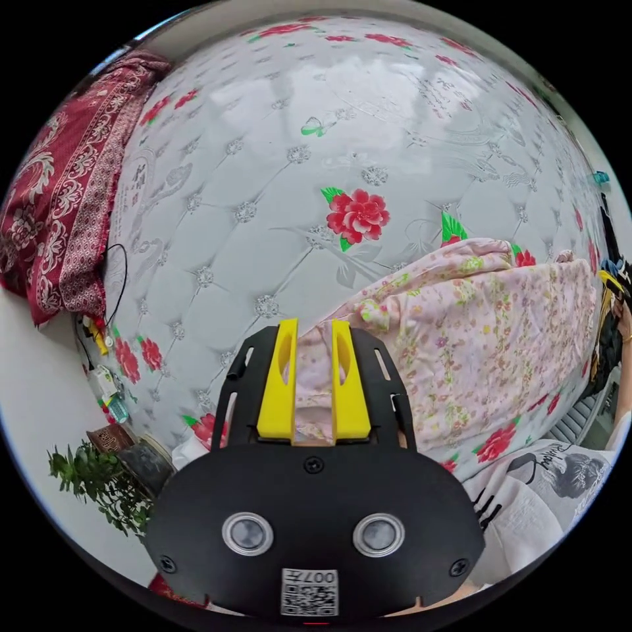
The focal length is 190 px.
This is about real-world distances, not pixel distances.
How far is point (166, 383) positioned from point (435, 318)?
1.615ft

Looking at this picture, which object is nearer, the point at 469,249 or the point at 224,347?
the point at 469,249

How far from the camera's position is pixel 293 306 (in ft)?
0.79

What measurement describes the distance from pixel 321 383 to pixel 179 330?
25.8 cm

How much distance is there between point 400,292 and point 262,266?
0.18 m

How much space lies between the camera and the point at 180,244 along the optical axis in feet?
0.78

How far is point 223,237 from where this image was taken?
0.23m

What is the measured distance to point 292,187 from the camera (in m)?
0.21

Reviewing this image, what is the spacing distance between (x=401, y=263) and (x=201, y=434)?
49.7 cm

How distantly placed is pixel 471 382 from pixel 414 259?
0.20 metres

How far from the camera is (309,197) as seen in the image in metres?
0.21

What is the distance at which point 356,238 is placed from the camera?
0.21 meters

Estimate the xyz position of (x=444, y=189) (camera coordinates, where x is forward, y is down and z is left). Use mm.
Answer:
(182, -185, -173)

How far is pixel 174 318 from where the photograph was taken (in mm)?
265

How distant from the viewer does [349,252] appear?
0.22 meters

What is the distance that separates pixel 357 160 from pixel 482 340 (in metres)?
0.30

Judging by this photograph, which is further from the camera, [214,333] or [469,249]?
[214,333]

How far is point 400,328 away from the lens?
20.8 cm

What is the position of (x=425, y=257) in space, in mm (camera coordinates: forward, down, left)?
(205, -82, -135)

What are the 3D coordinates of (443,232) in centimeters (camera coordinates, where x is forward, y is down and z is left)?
(19.7, -12.0, -16.5)
